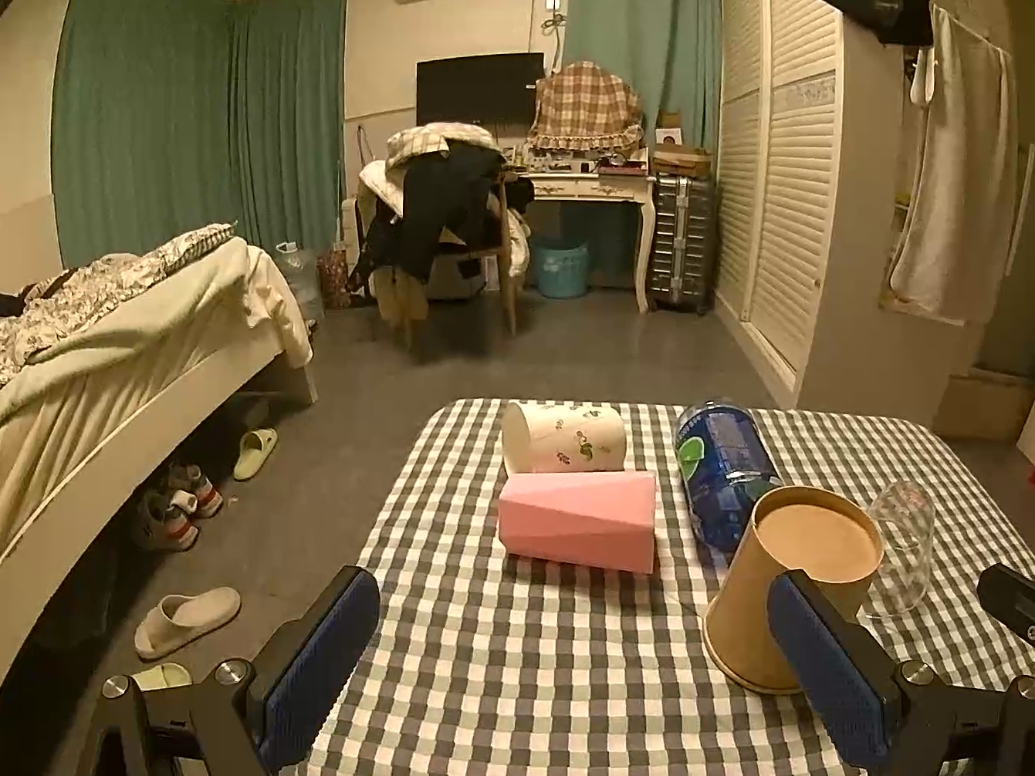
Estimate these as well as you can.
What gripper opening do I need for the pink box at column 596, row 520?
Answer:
5.4 cm.
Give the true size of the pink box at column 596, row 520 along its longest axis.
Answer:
9.4 cm.
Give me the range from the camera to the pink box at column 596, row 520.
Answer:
26.8 cm.
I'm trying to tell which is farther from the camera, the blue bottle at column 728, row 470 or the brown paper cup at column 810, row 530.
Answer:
The blue bottle.
